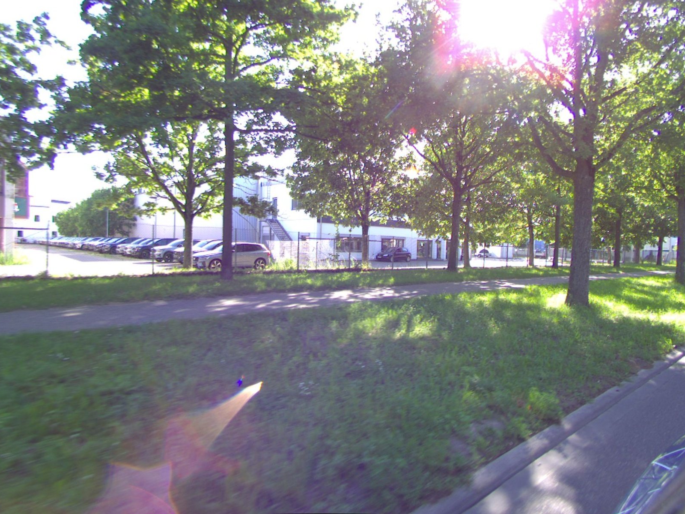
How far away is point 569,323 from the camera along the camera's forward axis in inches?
317

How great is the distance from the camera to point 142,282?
1170cm

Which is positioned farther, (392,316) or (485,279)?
(485,279)

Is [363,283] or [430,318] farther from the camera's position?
[363,283]

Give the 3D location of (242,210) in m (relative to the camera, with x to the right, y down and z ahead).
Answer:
(-4.24, -1.90, 17.71)

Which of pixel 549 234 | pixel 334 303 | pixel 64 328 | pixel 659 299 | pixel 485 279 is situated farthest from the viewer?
pixel 549 234

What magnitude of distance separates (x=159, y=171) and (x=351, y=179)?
9.20 meters

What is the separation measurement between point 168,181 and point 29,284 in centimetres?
720

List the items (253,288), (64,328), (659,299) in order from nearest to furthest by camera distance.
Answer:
(64,328), (253,288), (659,299)

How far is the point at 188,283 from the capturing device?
11.7 meters

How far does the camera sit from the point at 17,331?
5.78m

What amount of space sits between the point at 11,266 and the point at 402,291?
22.5 meters

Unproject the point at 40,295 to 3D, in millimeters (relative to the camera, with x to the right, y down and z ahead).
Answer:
(-6432, 787, 8813)

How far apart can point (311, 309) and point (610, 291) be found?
11.5m

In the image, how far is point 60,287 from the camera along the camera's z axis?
33.0ft

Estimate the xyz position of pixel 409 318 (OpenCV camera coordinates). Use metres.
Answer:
(1.27, 1.12, 8.21)

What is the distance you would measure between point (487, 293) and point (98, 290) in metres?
10.1

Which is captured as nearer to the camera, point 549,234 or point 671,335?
point 671,335

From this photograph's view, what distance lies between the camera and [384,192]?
18776mm

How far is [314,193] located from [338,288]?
11.9 metres

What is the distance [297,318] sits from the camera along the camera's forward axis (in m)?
7.54

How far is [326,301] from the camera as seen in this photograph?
9983 millimetres

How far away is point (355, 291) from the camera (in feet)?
39.8
